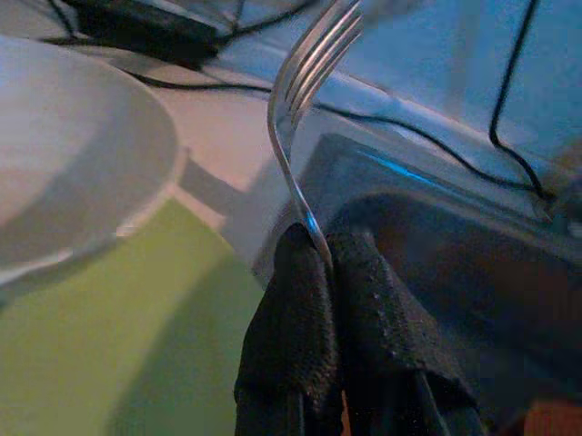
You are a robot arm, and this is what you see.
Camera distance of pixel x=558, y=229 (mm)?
The camera is 377 mm from pixel x=558, y=229.
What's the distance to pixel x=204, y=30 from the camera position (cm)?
Its depth is about 37.6 cm.
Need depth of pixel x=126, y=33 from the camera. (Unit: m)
0.356 m.
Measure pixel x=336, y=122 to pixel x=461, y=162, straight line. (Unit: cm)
Approximately 14.4 cm.
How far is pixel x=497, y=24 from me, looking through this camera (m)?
0.318 m.
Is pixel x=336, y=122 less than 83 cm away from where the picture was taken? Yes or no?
Yes.
